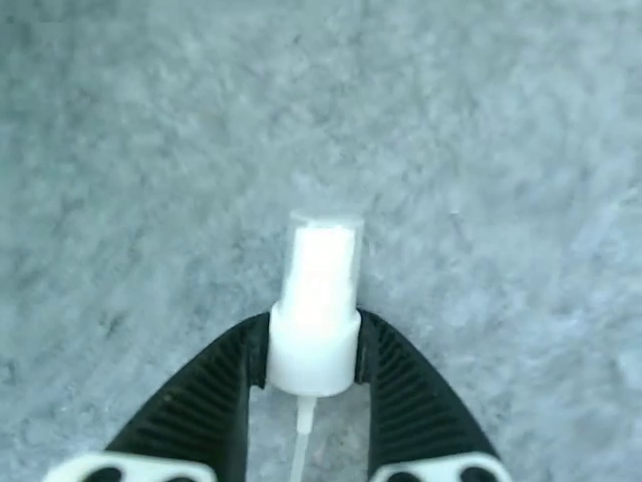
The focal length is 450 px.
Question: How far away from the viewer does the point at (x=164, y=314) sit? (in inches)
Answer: roughly 5.0 inches

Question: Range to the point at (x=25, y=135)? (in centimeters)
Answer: roughly 11.5 centimeters

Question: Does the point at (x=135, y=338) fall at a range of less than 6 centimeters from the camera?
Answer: no

